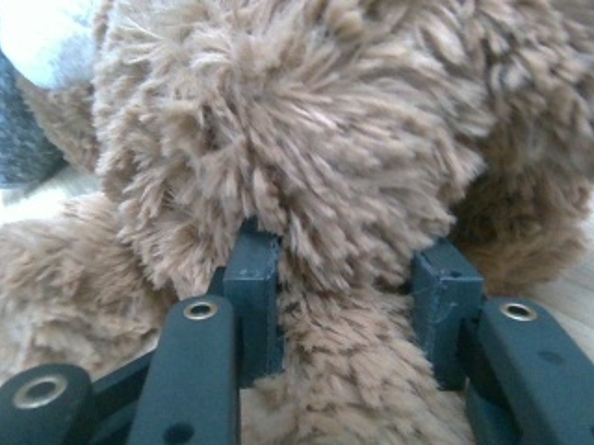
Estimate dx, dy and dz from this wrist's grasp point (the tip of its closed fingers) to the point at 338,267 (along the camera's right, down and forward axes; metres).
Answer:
(-0.001, 0.003, -0.032)

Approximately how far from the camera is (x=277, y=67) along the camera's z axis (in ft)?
0.249

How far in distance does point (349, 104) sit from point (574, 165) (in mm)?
45

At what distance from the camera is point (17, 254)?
0.348 ft

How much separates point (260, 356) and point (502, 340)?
0.135 feet

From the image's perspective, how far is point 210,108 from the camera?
80 mm

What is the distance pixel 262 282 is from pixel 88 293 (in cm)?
6.7

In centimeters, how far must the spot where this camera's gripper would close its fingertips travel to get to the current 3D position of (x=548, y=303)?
7.2

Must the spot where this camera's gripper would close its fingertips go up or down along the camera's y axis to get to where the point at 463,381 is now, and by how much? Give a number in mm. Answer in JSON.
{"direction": "down", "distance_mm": 24}

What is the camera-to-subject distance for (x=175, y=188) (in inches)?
3.67

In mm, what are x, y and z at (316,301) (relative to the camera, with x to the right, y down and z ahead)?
(4, 16, 81)

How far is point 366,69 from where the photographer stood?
0.241 feet

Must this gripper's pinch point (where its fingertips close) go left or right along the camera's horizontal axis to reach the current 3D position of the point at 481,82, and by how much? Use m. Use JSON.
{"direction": "right", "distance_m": 0.024}

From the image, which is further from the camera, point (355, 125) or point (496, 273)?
point (496, 273)

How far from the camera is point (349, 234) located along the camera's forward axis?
79mm

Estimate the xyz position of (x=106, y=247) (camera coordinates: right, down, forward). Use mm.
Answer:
(-55, 7, 118)

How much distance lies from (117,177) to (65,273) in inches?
1.24

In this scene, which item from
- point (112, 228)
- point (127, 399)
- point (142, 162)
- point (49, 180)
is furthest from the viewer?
point (49, 180)

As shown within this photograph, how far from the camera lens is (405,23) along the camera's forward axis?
0.073 metres

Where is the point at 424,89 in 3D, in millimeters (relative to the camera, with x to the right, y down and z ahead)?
(23, -24, 74)

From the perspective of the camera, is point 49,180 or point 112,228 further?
point 49,180

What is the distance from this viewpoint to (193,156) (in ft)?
0.276

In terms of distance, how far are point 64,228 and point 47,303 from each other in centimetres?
2.1

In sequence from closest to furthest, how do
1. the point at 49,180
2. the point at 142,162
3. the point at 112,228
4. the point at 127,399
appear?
the point at 127,399, the point at 142,162, the point at 112,228, the point at 49,180

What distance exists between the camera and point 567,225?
0.094m

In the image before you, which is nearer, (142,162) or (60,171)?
(142,162)

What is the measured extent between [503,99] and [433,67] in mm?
14
